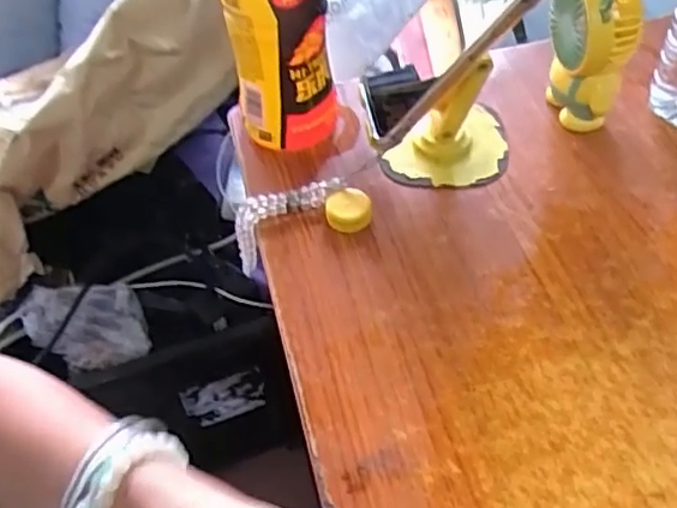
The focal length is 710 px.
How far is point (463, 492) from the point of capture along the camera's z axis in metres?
0.35

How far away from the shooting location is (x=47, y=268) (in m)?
0.82

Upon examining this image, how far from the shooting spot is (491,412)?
378 millimetres

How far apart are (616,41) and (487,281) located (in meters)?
0.18

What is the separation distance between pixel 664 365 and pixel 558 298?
67mm

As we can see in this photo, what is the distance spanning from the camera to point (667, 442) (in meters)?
0.36

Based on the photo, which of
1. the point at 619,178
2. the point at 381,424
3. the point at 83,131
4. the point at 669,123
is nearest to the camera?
the point at 381,424

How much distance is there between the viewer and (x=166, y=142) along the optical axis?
0.85 meters

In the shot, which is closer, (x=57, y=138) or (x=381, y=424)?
(x=381, y=424)

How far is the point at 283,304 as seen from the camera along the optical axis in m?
0.43

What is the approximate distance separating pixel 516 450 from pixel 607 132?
25.3cm

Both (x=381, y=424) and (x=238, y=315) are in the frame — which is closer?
(x=381, y=424)

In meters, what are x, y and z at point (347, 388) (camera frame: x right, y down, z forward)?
(0.005, 0.073, 0.391)

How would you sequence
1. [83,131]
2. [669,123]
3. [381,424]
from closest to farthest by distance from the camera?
[381,424], [669,123], [83,131]

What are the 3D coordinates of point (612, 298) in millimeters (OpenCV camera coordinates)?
(160, 26, 415)

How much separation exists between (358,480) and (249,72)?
26.8 cm

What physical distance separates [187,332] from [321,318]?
38.8 centimetres

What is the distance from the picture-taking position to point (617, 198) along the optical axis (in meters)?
0.46

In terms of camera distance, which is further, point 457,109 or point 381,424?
point 457,109

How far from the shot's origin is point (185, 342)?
775mm

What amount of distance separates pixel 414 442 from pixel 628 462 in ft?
0.35

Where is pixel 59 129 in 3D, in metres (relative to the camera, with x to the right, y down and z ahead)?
(-0.292, -0.131, 0.742)

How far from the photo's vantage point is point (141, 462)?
0.30 metres
